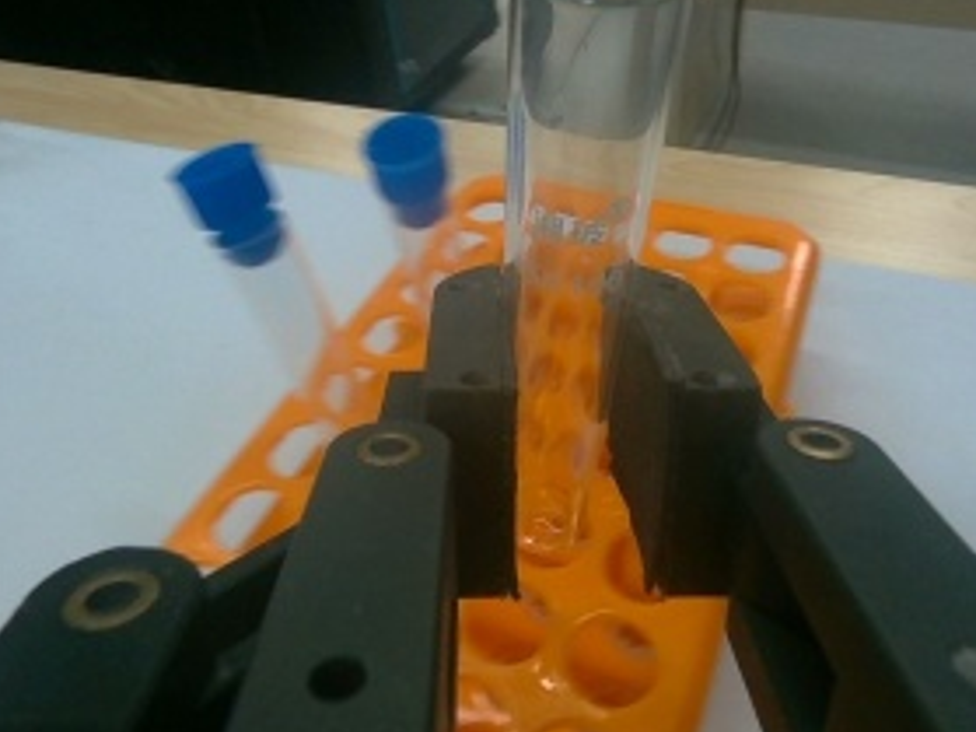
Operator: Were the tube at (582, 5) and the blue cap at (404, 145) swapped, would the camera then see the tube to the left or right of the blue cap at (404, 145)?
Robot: left
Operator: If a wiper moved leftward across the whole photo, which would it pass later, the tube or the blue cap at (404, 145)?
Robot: the blue cap
